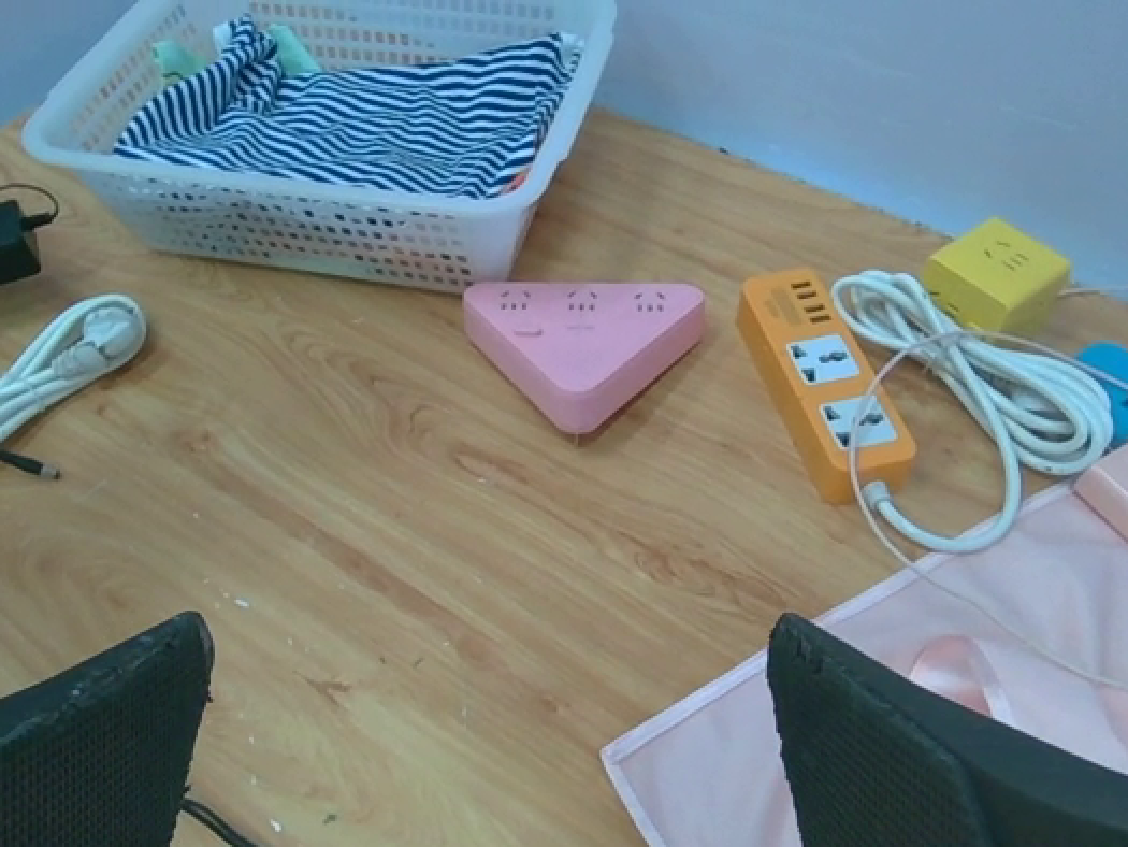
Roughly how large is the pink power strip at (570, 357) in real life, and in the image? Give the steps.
Actual size ≈ 11.7 cm
Edge pixels: (485, 356), (676, 359)
Size in the image = √((676 − 485)² + (359 − 356)²) = 191 px
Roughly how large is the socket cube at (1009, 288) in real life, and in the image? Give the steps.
Actual size ≈ 7.3 cm
Edge pixels: (941, 248), (1049, 312)
Size in the image = √((1049 − 941)² + (312 − 248)²) = 126 px
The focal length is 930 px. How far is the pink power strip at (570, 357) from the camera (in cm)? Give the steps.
Depth = focal length × actual size ÷ size in the image = 930 × 11.7 ÷ 191 = 57.0 cm
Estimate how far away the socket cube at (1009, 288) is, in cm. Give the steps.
Depth = focal length × actual size ÷ size in the image = 930 × 7.3 ÷ 126 = 53.9 cm
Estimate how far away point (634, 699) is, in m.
0.457
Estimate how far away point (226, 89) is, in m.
0.690
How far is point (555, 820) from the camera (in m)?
0.425
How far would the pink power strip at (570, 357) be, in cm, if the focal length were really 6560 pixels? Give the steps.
Depth = focal length × actual size ÷ size in the image = 6560 × 11.7 ÷ 191 = 401.8 cm
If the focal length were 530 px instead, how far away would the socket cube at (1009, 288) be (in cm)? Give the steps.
Depth = focal length × actual size ÷ size in the image = 530 × 7.3 ÷ 126 = 30.7 cm
